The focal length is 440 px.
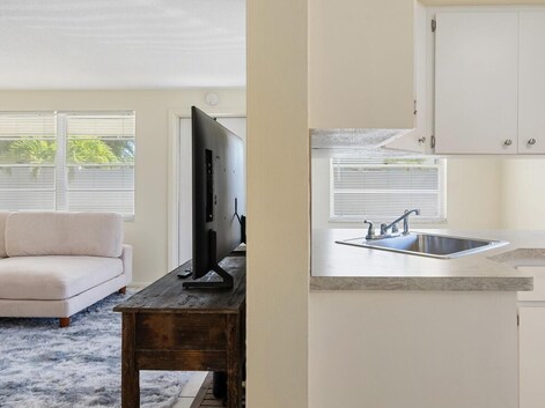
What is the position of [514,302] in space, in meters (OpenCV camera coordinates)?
(0.81, 0.33, 1.45)

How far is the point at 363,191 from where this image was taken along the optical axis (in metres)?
4.71

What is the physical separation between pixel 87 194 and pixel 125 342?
4211mm

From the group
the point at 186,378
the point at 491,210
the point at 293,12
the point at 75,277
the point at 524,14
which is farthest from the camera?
the point at 491,210

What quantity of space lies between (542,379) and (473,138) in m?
1.21

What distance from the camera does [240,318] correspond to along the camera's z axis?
59.9 inches

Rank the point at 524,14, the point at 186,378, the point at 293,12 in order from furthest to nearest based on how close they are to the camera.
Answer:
the point at 186,378, the point at 524,14, the point at 293,12

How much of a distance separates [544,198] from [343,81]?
306 cm

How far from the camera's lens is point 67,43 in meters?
3.47

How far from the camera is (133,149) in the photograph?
5.21 metres

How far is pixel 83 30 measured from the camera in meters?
3.19

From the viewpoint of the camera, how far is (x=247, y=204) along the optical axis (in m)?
1.35

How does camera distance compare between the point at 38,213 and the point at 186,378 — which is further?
the point at 38,213

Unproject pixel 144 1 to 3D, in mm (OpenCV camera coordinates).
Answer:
(-790, -1250, 2688)

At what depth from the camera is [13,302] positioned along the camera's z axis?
12.3 ft

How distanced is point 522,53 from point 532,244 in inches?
40.3

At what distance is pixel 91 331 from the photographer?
12.0ft

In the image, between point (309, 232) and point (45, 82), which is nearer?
point (309, 232)

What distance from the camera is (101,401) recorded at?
249 cm

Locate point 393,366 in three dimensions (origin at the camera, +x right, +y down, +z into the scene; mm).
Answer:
(407, 543, 1472)

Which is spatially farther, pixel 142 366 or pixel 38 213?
pixel 38 213

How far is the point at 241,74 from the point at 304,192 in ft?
10.9

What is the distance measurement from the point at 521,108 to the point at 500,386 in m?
1.52
